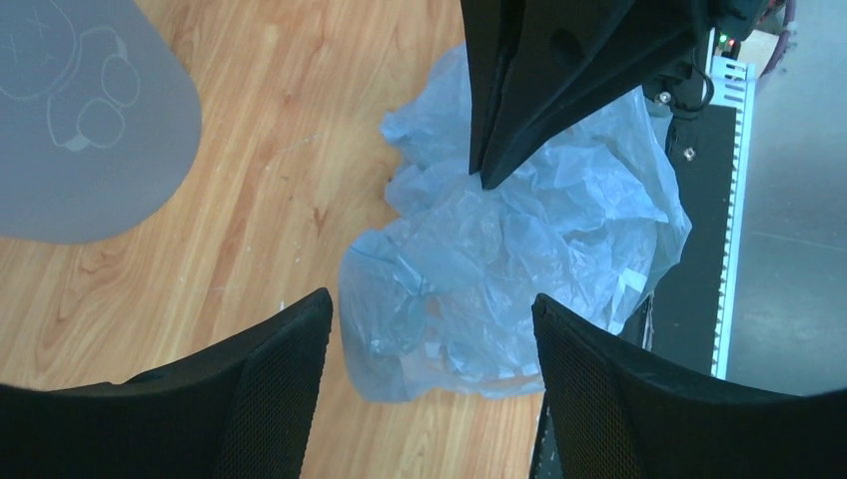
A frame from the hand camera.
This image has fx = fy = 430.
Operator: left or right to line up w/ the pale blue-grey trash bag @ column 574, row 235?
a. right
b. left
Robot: a
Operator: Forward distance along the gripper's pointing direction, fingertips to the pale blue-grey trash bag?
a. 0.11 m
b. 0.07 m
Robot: b
